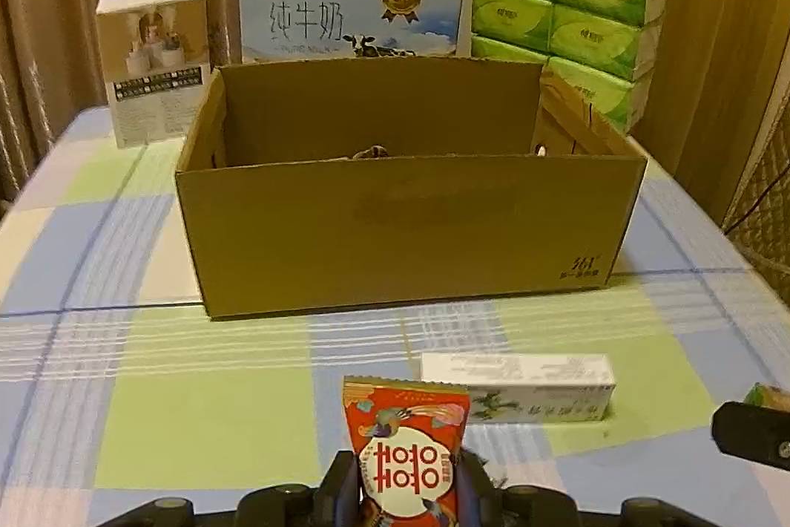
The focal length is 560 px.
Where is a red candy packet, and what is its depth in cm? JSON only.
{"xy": [406, 427], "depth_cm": 15.9}
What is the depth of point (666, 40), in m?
0.759
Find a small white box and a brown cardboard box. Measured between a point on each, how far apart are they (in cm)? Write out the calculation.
Small white box: pixel (508, 386), depth: about 33.0 cm
Brown cardboard box: pixel (290, 226), depth: about 35.8 cm
Gap in the image plane: about 17.3 cm
Depth gap = 35.8 - 33.0 = 2.8 cm
Distance = sqrt(gap in the image plane^2 + depth gap^2) = sqrt(17.3^2 + 2.8^2) = 17.5 cm
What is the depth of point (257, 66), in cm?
46.3
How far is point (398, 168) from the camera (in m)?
0.341
